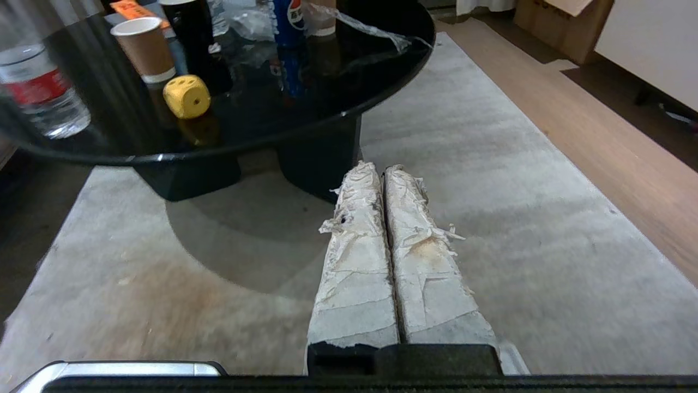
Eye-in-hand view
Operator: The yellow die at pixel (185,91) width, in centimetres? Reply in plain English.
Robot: Width-wise, the yellow die at pixel (185,91) comes in at 7 cm.
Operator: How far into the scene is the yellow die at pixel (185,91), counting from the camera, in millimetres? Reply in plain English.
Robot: The estimated depth of the yellow die at pixel (185,91) from the camera is 524 mm.
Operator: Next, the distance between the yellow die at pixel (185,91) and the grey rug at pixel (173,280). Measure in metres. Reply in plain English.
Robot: The real-world distance between the yellow die at pixel (185,91) and the grey rug at pixel (173,280) is approximately 0.52 m.
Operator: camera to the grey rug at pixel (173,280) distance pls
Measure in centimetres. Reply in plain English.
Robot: From the viewpoint of this photo, the grey rug at pixel (173,280) is 86 cm away.
